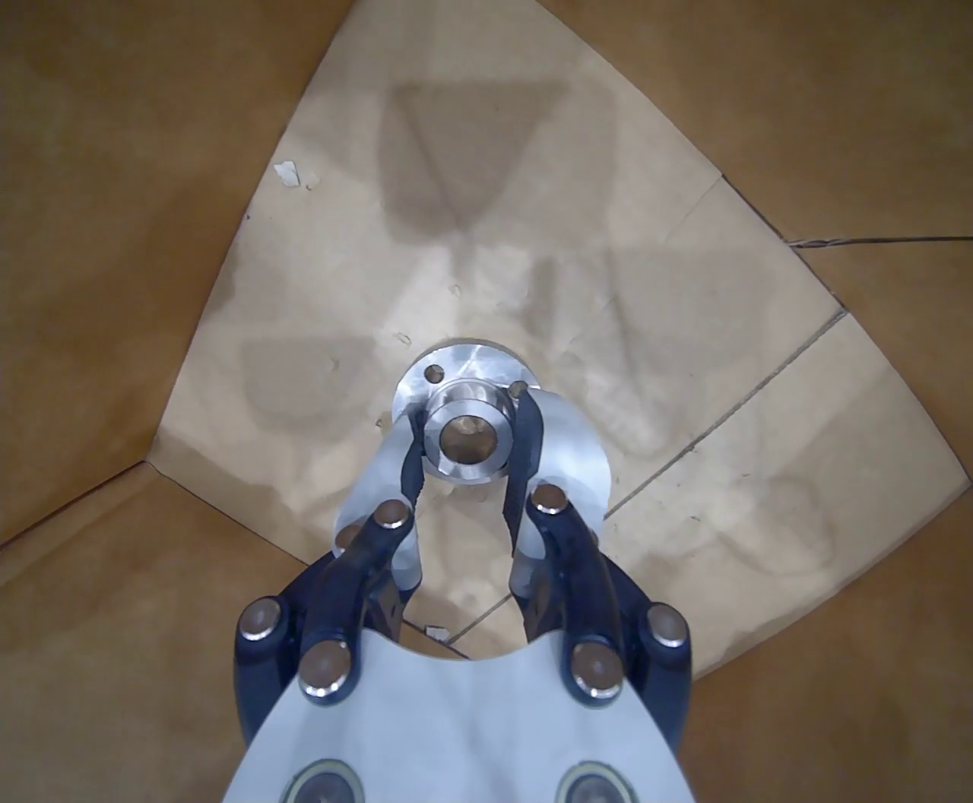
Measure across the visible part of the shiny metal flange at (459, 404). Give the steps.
True size ≈ 5.2 cm
Endpoints: (433, 474), (484, 343)
Size in the image = √((484 − 433)² + (474 − 343)²) = 141 px
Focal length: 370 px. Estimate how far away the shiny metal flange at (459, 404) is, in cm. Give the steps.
Distance = focal length × true size ÷ size in the image = 370 × 5.2 ÷ 141 = 13.6 cm
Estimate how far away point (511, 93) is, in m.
0.109
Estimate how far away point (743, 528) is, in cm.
15.7
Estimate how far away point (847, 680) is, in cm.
14.0
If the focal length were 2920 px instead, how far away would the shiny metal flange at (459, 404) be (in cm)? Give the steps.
Distance = focal length × true size ÷ size in the image = 2920 × 5.2 ÷ 141 = 107.7 cm
